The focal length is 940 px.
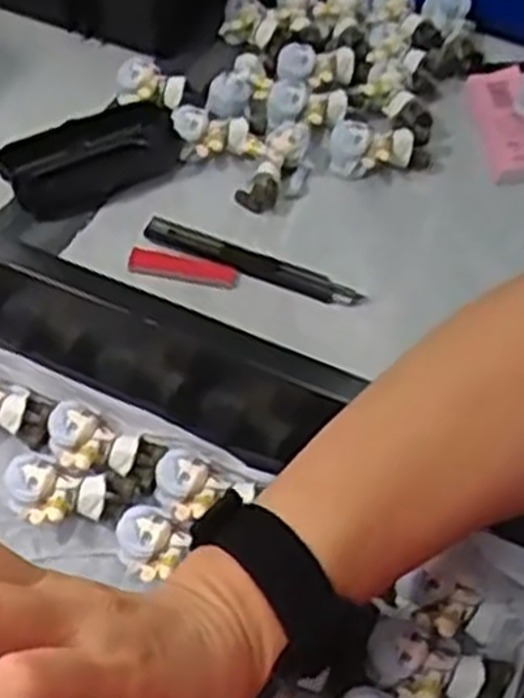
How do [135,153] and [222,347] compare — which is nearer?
[222,347]

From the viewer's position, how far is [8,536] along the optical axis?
0.456 meters

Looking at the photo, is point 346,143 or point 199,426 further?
point 346,143

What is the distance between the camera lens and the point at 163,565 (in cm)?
42.3

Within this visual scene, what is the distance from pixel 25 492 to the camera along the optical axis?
0.448 m

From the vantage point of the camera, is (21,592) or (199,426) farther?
(199,426)

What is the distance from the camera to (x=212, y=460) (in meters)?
0.474

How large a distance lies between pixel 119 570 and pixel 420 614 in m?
0.144

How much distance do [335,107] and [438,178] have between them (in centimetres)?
8.0

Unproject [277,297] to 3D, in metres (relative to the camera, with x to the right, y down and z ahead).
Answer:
(0.009, -0.028, 0.561)

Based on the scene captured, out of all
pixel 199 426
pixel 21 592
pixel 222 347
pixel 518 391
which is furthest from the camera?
pixel 199 426

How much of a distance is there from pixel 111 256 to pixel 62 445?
14.5 cm

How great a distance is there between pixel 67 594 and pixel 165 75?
17.94 inches

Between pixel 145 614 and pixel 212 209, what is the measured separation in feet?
1.199

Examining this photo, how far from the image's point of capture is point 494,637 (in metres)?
0.412

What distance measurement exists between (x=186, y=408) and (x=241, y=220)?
153mm

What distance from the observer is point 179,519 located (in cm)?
44.5

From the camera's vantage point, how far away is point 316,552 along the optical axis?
316 millimetres

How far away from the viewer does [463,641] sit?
1.374 ft

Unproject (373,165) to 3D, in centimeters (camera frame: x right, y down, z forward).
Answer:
(6.5, -10.7, 59.0)

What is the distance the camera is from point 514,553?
1.354ft

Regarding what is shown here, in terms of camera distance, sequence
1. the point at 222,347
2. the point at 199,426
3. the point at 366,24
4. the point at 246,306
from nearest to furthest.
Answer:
the point at 222,347, the point at 199,426, the point at 246,306, the point at 366,24

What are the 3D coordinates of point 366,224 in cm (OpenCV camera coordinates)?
(6.2, -7.2, 58.6)
